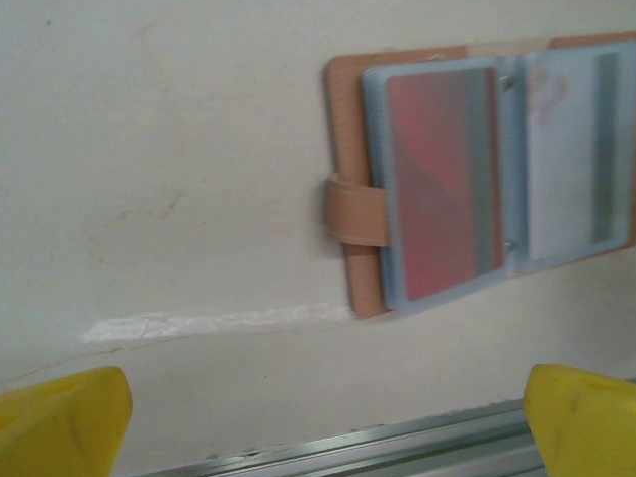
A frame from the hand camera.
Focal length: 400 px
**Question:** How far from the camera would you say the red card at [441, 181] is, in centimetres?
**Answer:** 15.5

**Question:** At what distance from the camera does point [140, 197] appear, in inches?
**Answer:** 5.4

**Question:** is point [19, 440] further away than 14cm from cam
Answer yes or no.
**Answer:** no

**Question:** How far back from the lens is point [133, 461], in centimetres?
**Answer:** 15.8

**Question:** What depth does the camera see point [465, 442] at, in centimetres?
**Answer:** 21.0

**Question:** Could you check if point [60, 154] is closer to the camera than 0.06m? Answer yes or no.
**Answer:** no

